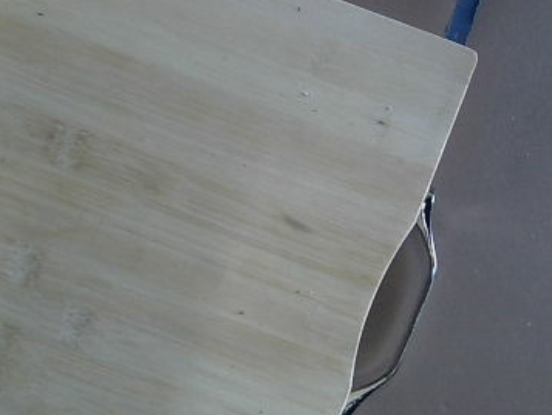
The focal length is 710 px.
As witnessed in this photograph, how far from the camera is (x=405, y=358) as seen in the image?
13.24 inches

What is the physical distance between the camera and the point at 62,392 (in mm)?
329

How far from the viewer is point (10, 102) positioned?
0.322 m

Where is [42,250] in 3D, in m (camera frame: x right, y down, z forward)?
(-0.104, 0.019, 0.323)

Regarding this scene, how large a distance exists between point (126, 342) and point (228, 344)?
4.6 centimetres

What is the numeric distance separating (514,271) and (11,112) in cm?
24.0

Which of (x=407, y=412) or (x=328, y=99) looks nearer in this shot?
(x=328, y=99)

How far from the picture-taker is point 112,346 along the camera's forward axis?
12.86 inches

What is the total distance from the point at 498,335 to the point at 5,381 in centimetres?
22.9

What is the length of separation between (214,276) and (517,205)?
0.143 metres

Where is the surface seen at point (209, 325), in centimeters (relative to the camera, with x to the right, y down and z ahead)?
(-3.0, 5.3, 32.4)

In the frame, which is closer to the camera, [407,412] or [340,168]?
[340,168]

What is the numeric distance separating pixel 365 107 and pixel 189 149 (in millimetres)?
81

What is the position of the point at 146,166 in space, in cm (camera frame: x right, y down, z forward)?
(-5.8, -1.8, 32.1)

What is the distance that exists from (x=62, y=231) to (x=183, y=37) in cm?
10.2

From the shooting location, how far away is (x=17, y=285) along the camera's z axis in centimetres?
32.5

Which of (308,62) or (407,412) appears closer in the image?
(308,62)

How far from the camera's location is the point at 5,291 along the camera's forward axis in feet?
1.067

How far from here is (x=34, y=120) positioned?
321mm

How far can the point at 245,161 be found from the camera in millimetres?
321

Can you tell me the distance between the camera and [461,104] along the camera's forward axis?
12.80 inches
